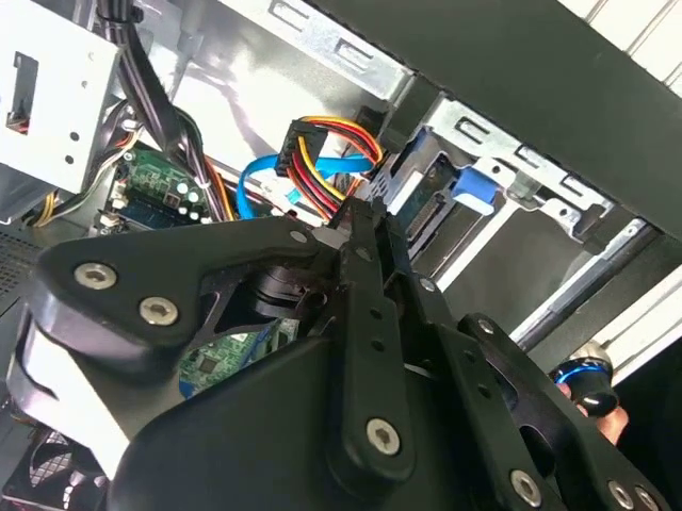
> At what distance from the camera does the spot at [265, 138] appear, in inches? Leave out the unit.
12.4
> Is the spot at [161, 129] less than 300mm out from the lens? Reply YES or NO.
YES
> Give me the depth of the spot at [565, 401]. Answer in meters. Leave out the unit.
0.100
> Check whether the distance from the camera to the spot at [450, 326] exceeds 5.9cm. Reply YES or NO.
YES
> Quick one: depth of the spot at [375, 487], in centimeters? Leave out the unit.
5.8
